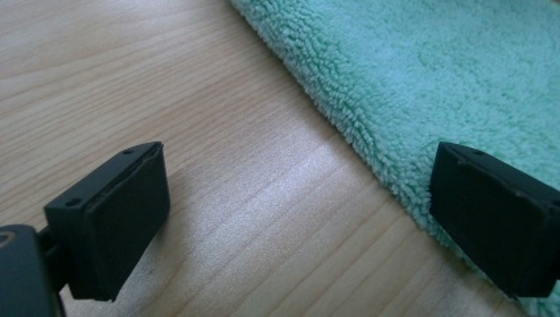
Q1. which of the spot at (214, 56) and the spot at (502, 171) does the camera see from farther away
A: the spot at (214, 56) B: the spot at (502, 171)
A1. A

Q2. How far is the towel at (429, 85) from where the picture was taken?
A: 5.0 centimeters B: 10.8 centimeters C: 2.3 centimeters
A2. B

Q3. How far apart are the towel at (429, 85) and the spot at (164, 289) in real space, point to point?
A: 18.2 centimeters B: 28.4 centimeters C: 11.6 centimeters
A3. C

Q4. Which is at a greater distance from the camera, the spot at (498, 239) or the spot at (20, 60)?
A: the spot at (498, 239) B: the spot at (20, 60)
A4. B

